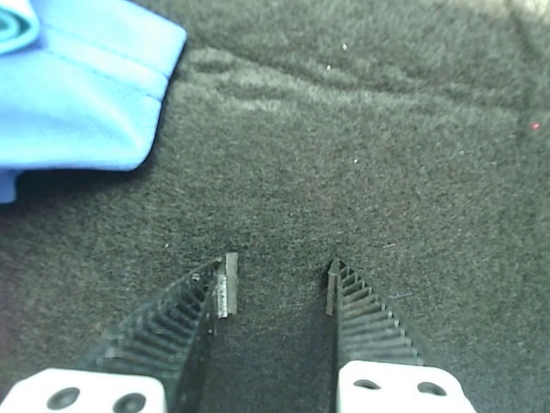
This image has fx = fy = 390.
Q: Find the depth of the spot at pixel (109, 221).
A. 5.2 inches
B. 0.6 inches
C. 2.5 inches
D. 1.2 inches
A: A
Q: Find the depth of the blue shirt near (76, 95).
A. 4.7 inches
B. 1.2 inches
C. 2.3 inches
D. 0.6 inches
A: A
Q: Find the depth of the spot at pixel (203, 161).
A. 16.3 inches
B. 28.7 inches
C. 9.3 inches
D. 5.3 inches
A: D
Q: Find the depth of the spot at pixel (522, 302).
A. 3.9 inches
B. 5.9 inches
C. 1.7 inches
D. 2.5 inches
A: B
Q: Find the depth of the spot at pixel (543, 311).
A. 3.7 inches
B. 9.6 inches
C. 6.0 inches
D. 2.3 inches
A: C
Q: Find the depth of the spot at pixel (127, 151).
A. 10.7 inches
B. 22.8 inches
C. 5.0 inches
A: C
